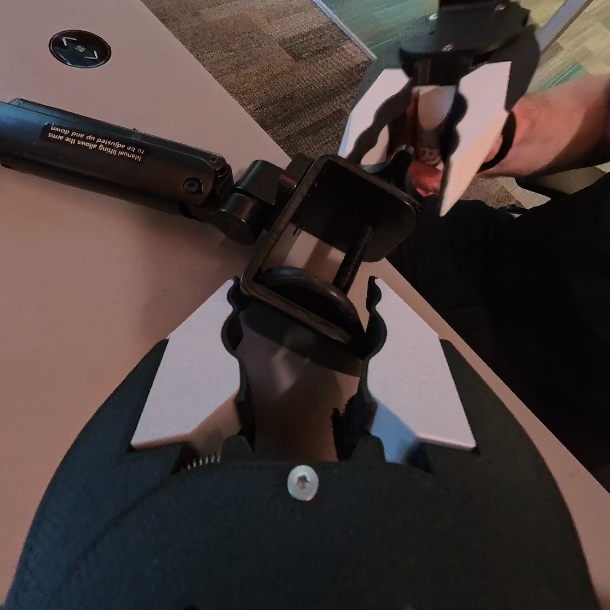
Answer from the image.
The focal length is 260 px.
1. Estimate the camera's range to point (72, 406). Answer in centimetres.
12.1
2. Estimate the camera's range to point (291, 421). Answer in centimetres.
14.2
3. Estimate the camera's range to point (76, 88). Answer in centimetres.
16.6
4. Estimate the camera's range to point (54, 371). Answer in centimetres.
12.3
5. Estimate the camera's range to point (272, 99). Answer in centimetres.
119.6
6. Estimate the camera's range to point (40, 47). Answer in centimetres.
16.8
